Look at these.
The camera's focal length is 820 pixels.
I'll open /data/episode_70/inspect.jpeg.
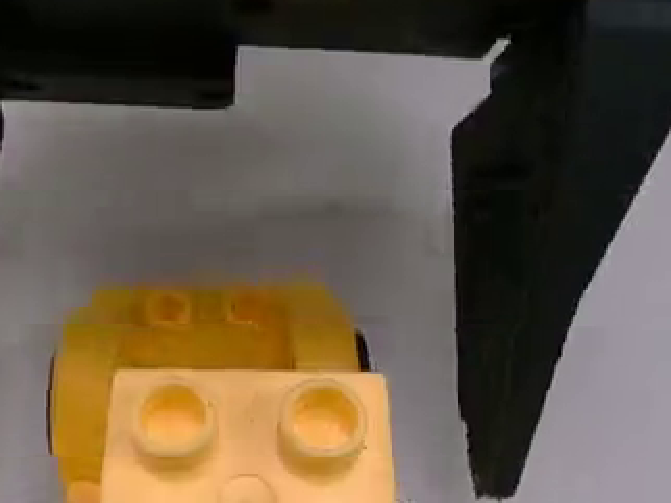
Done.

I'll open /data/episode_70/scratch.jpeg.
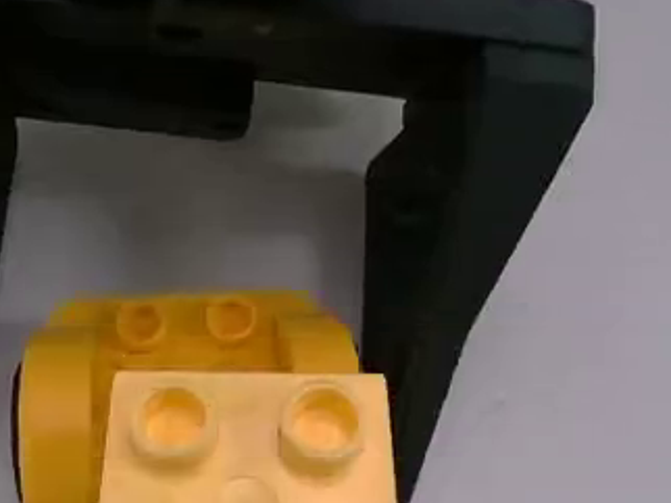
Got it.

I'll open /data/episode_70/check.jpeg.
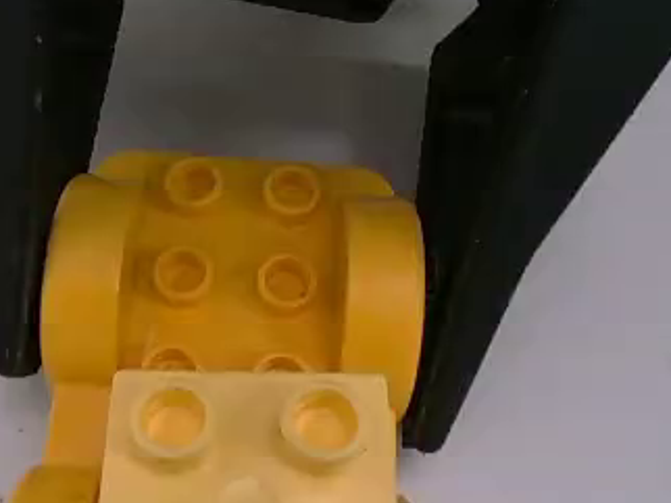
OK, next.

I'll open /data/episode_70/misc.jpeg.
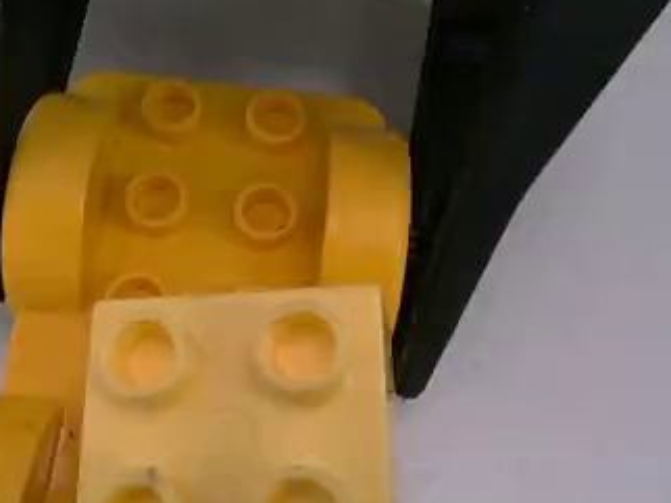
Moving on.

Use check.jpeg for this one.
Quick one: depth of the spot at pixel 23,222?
about 110 millimeters
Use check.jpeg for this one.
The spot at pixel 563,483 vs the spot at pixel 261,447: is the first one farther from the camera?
yes
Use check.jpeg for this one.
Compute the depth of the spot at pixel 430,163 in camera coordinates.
about 143 millimeters
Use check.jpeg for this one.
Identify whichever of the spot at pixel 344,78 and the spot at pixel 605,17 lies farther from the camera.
the spot at pixel 344,78
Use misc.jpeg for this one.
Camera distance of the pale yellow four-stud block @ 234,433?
about 81 millimeters
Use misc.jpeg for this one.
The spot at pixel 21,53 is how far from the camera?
about 103 millimeters
